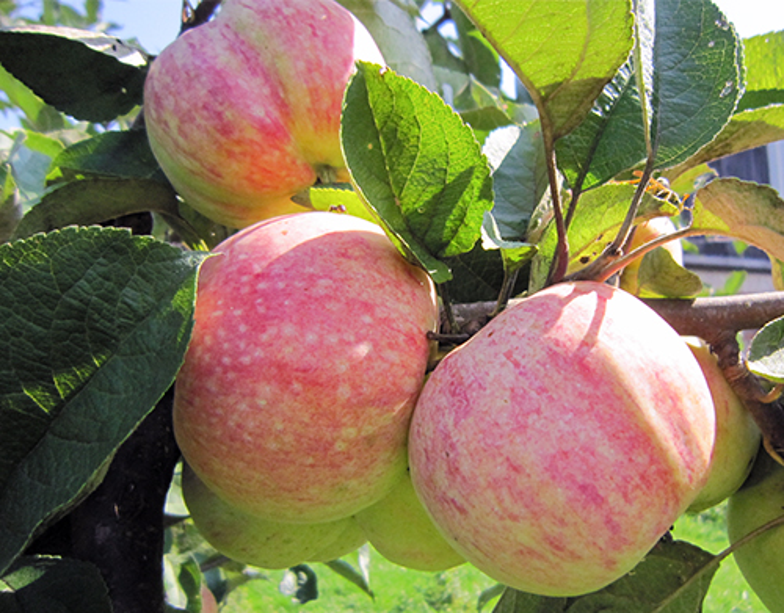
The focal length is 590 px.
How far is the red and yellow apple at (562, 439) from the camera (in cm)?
13.7
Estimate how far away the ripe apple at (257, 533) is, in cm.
23.5
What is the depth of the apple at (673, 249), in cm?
25.5
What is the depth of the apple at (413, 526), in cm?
22.2
